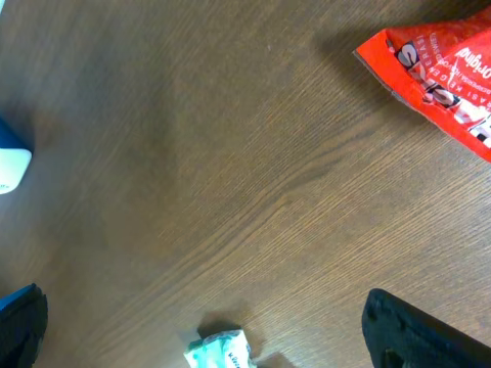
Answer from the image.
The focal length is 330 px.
the red snack bag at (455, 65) offset left or right of the fingertips: right by 16 centimetres
the red snack bag forward offset from fingertips along the gripper's axis: 15 centimetres
